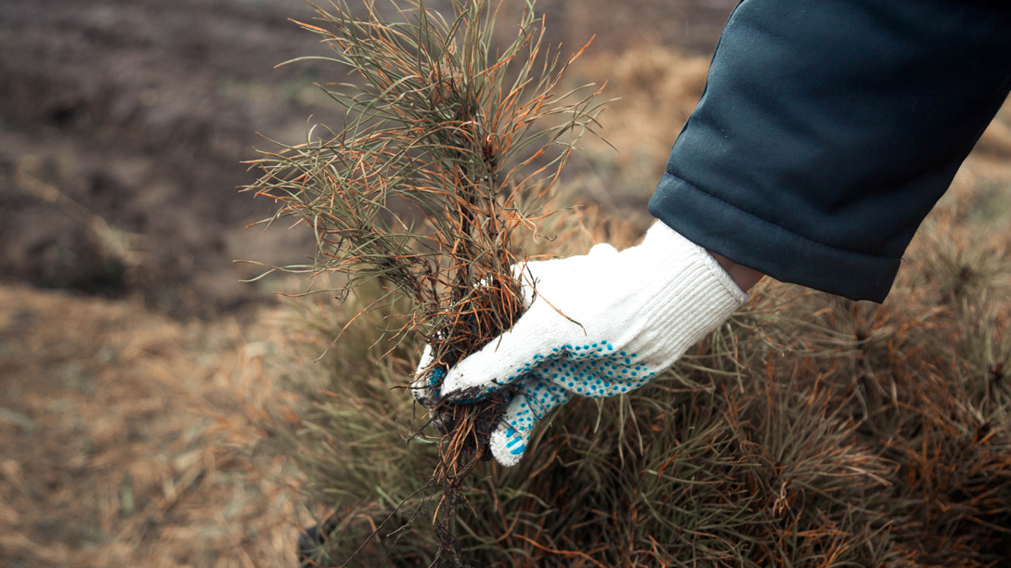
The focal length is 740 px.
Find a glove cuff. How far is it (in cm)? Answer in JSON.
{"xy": [696, 259], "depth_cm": 42.8}
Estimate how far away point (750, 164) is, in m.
0.406
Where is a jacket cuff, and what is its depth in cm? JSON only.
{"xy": [770, 245], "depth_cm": 41.0}
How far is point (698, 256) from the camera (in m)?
0.428
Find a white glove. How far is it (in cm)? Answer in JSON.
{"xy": [590, 331], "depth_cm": 43.3}
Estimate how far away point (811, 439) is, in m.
0.517
